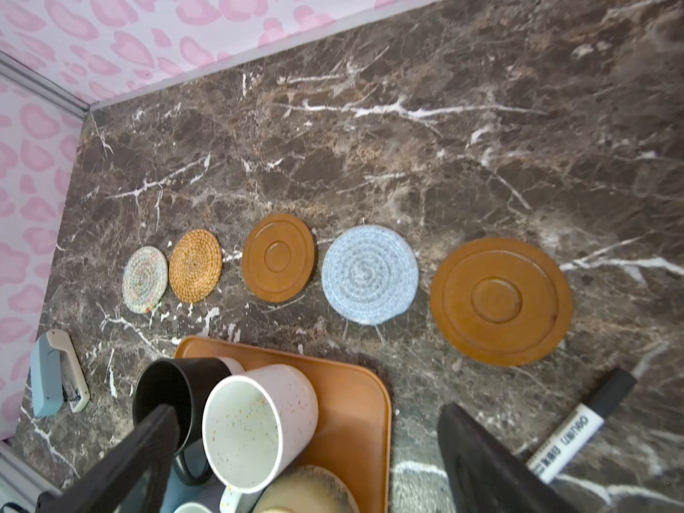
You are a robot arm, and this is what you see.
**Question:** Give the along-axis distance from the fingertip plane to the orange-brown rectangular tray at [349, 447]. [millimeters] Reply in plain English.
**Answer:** Along where the gripper points, the separation between its tips and the orange-brown rectangular tray at [349, 447] is 127 millimeters.

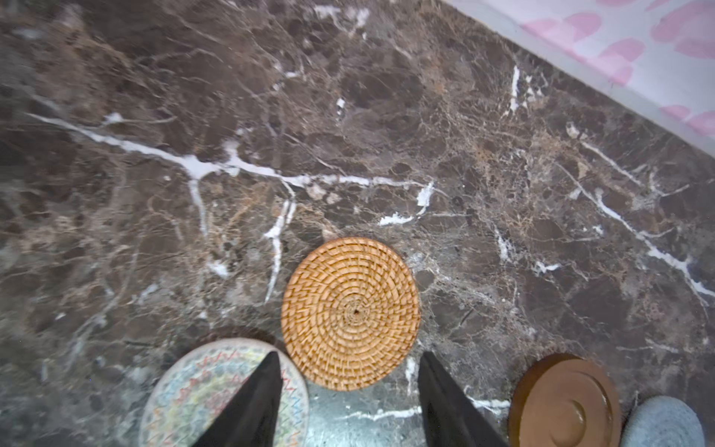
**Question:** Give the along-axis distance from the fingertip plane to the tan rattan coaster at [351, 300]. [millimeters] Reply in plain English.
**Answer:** Along where the gripper points, the separation between its tips and the tan rattan coaster at [351, 300] is 82 millimeters.

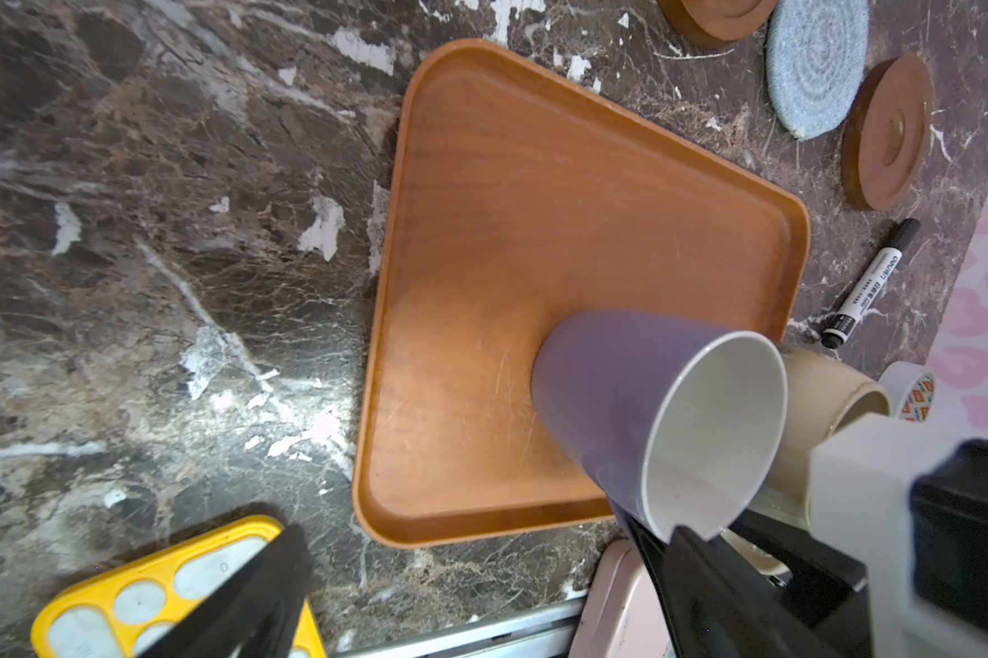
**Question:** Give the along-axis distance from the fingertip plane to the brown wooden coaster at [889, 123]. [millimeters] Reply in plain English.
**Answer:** Along where the gripper points, the separation between its tips and the brown wooden coaster at [889, 123] is 277 millimeters.

